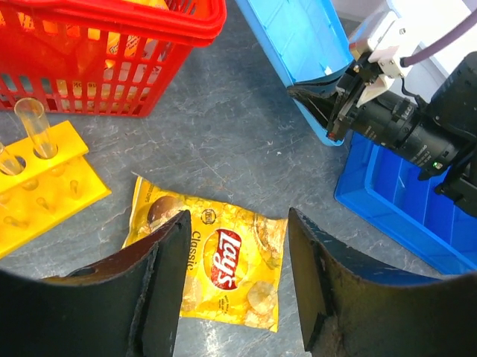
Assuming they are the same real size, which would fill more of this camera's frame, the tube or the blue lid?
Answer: The tube.
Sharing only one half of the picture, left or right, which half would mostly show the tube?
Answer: Left.
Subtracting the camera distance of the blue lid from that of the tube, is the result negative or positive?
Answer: Negative.
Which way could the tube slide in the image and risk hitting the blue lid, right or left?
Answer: Right.
